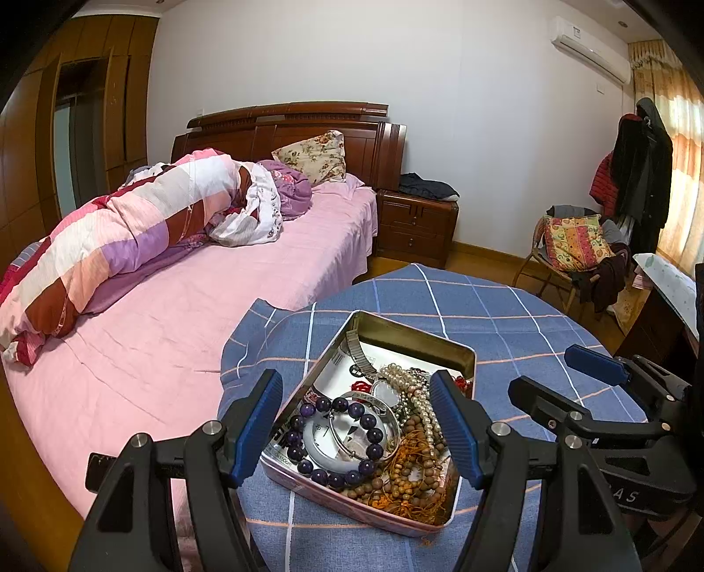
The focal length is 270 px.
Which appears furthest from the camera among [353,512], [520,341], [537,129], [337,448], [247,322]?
[537,129]

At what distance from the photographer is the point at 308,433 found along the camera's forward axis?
8.15 inches

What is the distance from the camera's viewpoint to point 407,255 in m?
1.792

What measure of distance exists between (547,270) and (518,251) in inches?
14.22

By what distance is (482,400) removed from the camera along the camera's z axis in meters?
0.274

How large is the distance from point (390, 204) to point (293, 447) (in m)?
1.645

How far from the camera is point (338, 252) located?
0.945 metres

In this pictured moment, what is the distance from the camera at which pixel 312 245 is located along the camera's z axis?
2.989 ft

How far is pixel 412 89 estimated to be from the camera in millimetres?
1464

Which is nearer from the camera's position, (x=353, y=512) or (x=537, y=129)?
(x=353, y=512)

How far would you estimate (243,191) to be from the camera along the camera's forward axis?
94.0 cm

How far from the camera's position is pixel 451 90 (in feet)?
4.609

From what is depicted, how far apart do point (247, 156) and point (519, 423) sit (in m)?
2.165

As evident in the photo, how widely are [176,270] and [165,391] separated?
1.520 ft

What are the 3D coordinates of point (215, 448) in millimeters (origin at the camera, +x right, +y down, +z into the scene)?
(-42, 44, 66)

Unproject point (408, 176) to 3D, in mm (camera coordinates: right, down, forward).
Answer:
(396, -938, 1815)

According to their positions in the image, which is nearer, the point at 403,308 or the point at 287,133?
the point at 403,308
